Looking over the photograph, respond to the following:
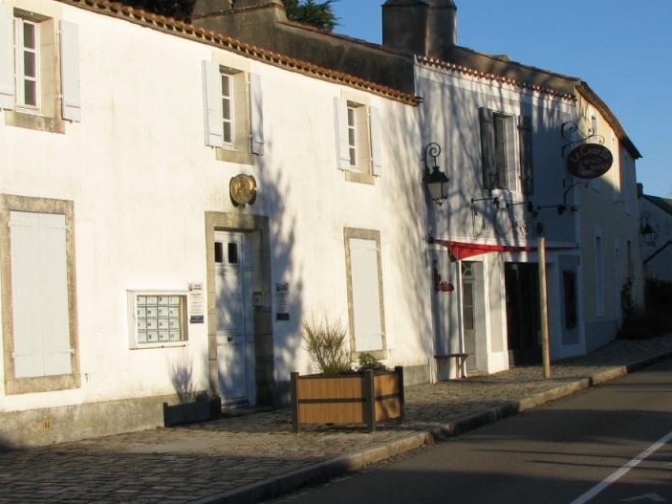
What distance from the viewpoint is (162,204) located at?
51.7ft

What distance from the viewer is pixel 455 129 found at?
23.9 metres

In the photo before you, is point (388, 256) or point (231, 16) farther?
point (231, 16)

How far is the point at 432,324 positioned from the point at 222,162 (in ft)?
23.2

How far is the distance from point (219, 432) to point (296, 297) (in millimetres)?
4172

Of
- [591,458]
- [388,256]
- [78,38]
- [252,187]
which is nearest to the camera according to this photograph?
[591,458]

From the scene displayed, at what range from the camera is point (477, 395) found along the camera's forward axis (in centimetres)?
1900

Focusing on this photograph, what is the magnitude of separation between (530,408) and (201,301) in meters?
5.42

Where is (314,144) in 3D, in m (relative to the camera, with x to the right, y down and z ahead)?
(-0.35, -1.80, 19.35)

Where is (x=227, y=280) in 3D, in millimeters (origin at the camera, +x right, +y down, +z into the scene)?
(-1618, 428, 17236)

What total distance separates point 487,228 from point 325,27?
12291 mm

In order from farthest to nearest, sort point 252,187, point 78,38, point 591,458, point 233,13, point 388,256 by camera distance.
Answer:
1. point 233,13
2. point 388,256
3. point 252,187
4. point 78,38
5. point 591,458

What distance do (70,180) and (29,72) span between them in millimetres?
1381

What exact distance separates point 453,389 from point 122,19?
8.98m

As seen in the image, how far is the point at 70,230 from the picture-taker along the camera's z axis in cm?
1426

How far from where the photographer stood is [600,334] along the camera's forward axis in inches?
1238

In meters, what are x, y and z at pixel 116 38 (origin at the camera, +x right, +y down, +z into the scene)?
(-2.86, -2.79, 15.20)

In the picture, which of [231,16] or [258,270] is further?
[231,16]

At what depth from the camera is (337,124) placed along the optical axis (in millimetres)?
19996

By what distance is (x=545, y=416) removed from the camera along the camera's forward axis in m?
16.5

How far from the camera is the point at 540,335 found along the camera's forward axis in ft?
88.3

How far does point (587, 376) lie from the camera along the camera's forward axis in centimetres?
2175

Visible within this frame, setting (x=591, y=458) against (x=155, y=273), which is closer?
(x=591, y=458)
